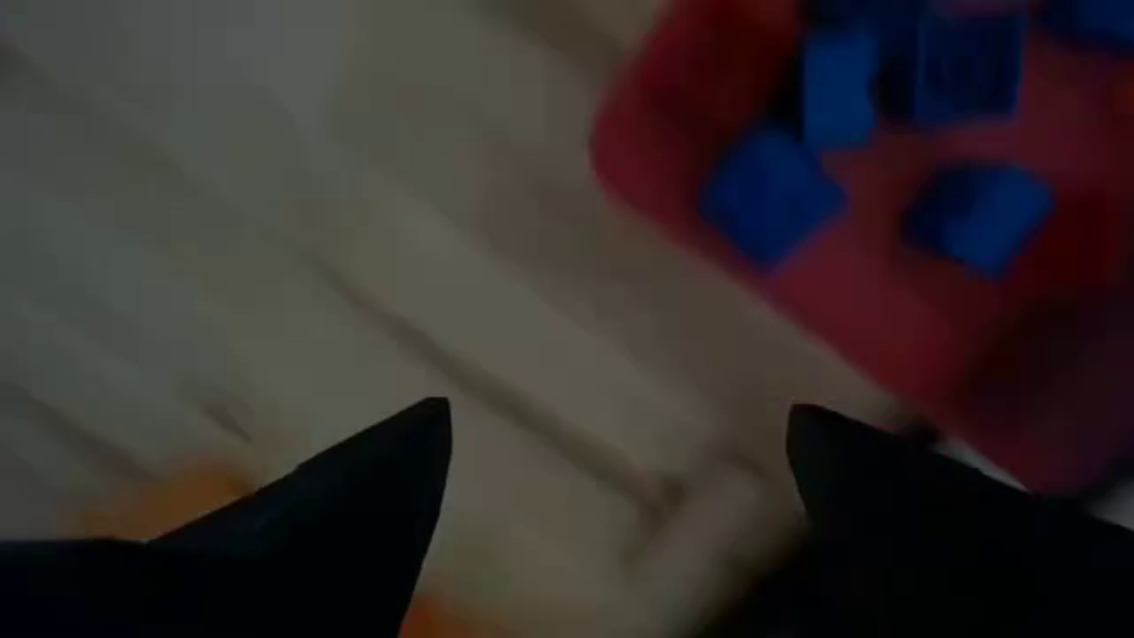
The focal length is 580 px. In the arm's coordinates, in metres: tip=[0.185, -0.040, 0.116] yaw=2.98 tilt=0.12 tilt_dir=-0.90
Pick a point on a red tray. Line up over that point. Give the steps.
Red tray: at (998, 353)
Going straight down, the gripper lands at: (627, 280)
Error right in the picture: about 0.148 m
Error up in the picture: about -0.027 m
Picture right, in the arm's axes = (cos(yaw), sin(yaw)) = (cos(2.98), sin(2.98)) = (-0.987, 0.161)
Picture up, in the arm's axes = (-sin(yaw), cos(yaw)) = (-0.161, -0.987)
Move = error right * picture right + error up * picture up = 0.148 * (-0.987, 0.161) + (-0.027) * (-0.161, -0.987) = (-0.142, 0.050) m
New position = tip + move = (0.185, -0.040) + (-0.142, 0.050) = (0.043, 0.010) m
Length of the move = sqrt((-0.142)^2 + 0.050^2) = 0.151 m
Lined up to begin with (within 0.02 m)? 0.151 >= 0.02, so no
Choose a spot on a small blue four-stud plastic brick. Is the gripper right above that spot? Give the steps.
Small blue four-stud plastic brick: at (982, 206)
Going straight down, the gripper lands at: (627, 280)
Error right in the picture: about 0.115 m
Error up in the picture: about 0.032 m
Picture right, in the arm's axes = (cos(yaw), sin(yaw)) = (cos(2.98), sin(2.98)) = (-0.987, 0.161)
Picture up, in the arm's axes = (-sin(yaw), cos(yaw)) = (-0.161, -0.987)
Move = error right * picture right + error up * picture up = 0.115 * (-0.987, 0.161) + 0.032 * (-0.161, -0.987) = (-0.119, -0.013) m
New position = tip + move = (0.185, -0.040) + (-0.119, -0.013) = (0.066, -0.053) m
Length of the move = sqrt((-0.119)^2 + (-0.013)^2) = 0.120 m
Lined up (within 0.02 m)? 0.120 >= 0.02, so no
